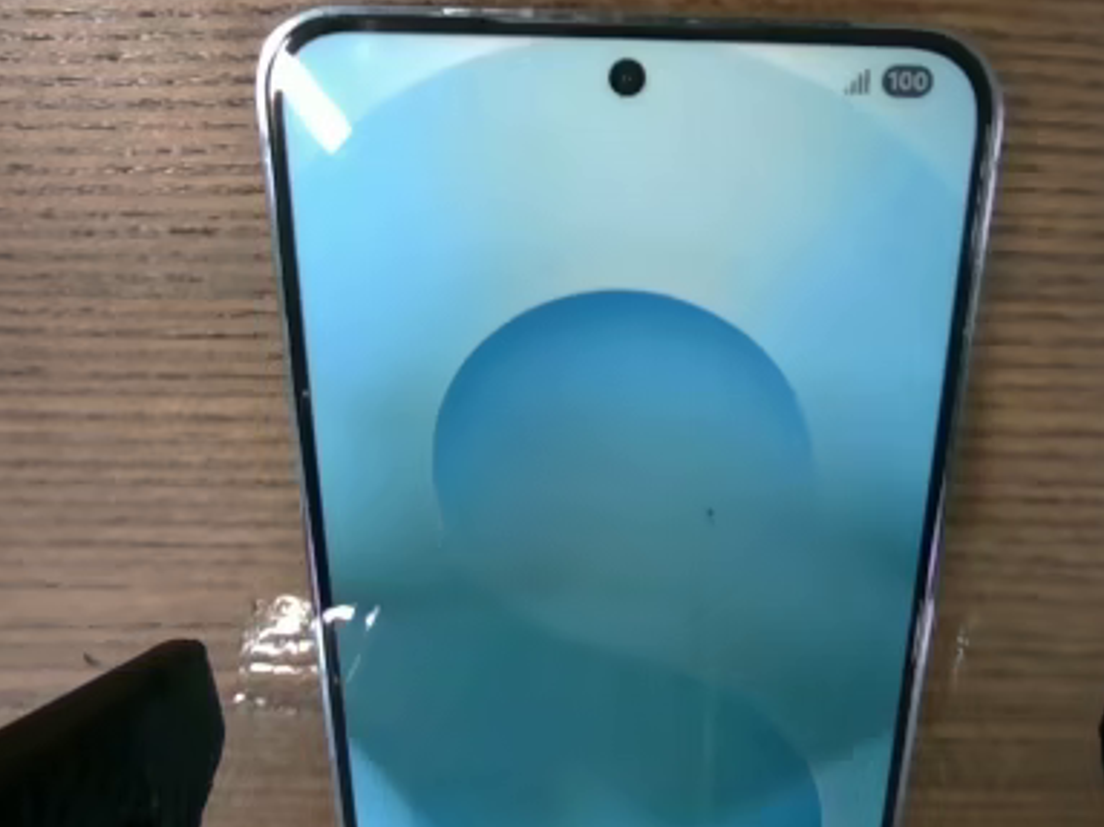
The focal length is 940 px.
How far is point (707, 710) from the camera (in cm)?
11.8
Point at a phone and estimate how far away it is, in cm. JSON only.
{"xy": [632, 223], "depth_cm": 9.8}
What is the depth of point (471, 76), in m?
0.094
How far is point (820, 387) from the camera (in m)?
0.105
